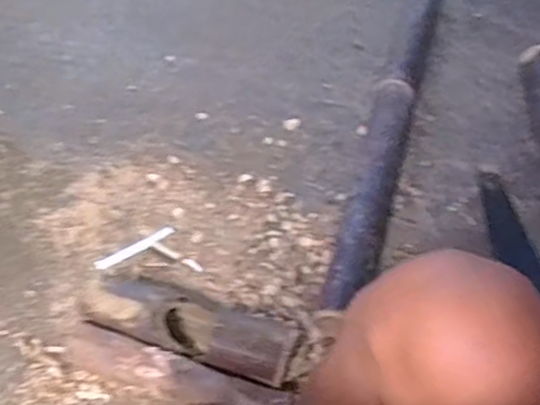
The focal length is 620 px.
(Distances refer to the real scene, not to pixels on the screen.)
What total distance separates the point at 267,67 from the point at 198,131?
191 mm

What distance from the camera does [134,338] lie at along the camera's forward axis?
30.23 inches

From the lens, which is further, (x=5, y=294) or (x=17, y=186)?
(x=17, y=186)

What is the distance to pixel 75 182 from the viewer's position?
951 mm

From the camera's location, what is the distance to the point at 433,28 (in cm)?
114.9

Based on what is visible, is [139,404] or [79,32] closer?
[139,404]

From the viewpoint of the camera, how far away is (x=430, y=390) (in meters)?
0.344

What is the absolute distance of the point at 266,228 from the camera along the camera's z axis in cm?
91.3

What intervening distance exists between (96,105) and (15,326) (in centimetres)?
40.1

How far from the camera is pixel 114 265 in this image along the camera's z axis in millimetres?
862

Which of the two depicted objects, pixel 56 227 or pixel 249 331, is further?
pixel 56 227

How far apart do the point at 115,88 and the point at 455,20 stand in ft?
2.075

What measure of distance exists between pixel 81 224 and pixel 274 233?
285mm

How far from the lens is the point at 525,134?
1.036m

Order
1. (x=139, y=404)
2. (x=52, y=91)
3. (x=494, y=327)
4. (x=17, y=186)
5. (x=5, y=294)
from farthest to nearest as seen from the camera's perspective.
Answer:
1. (x=52, y=91)
2. (x=17, y=186)
3. (x=5, y=294)
4. (x=139, y=404)
5. (x=494, y=327)

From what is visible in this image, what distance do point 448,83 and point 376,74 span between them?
130 millimetres

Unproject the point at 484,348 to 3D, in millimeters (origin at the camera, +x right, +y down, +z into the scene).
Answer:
(118, 81, 335)

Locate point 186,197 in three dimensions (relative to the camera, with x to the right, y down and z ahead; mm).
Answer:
(-129, -6, 951)

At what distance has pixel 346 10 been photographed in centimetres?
116.2

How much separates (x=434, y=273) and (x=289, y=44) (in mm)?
847

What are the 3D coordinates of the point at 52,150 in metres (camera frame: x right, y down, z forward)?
(-0.344, -0.081, 0.986)

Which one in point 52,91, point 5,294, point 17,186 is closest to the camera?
point 5,294

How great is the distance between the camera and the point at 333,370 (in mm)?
439
